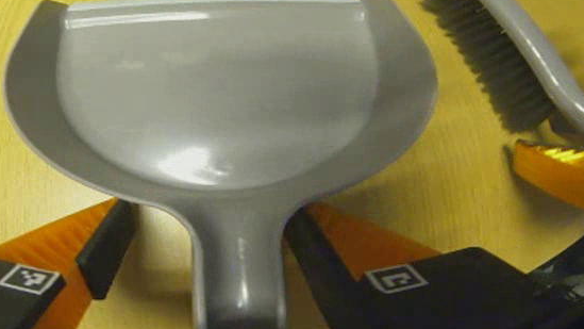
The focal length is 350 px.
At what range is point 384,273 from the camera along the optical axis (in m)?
0.093

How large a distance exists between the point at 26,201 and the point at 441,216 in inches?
8.80

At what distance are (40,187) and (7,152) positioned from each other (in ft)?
0.108

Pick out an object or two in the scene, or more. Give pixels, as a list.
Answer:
- broom (501,49)
- grey dustpan (220,86)

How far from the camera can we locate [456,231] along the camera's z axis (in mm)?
182

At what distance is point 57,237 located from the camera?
97 millimetres

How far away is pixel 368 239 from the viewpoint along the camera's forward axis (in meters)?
0.121

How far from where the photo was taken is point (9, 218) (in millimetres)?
130

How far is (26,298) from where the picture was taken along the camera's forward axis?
0.059 meters

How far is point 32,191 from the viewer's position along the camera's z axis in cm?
13.8

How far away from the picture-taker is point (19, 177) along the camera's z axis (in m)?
0.138

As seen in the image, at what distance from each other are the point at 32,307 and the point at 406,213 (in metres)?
0.170

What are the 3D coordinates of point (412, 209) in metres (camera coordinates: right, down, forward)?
(0.067, 0.030, 0.180)

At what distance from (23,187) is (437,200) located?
0.737 feet

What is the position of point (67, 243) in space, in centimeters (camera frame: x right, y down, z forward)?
(-7.3, 3.5, 9.6)
